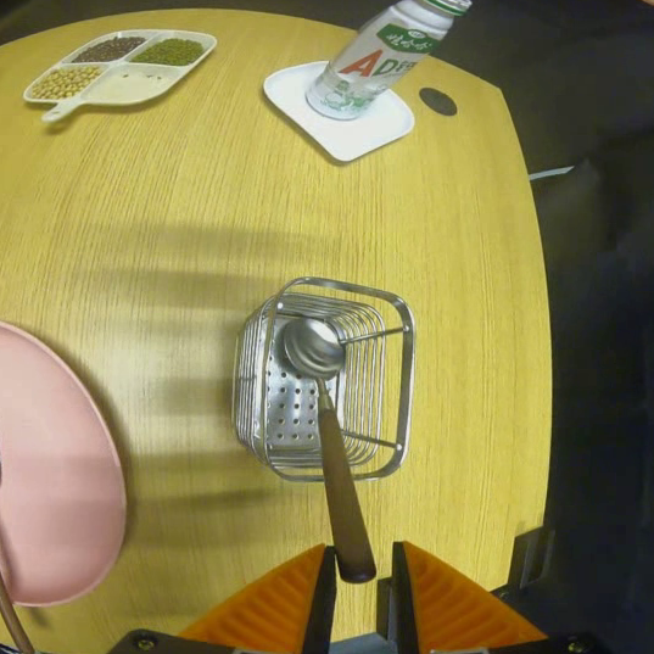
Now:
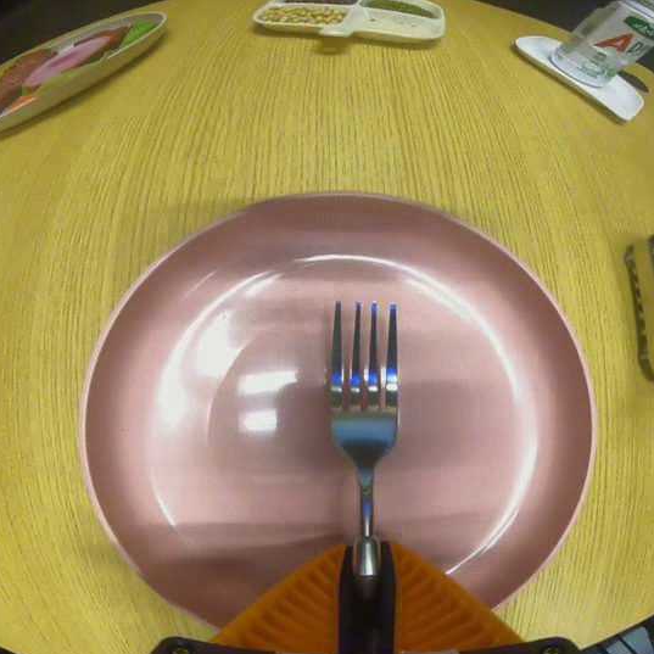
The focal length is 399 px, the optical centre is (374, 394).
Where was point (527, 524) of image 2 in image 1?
[89, 553]
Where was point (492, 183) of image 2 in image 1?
[109, 271]
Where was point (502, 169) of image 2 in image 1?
[126, 254]
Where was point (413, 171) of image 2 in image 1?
[47, 269]
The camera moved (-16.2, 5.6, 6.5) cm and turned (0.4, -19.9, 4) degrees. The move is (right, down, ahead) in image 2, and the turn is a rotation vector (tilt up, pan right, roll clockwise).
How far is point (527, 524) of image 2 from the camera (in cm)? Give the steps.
Same point in image 1: (89, 553)
Lens distortion: too large to triangulate
Estimated depth ~ 16.0 cm
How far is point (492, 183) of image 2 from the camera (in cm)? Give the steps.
Same point in image 1: (109, 271)
Lens distortion: too large to triangulate
Estimated depth ~ 18.8 cm
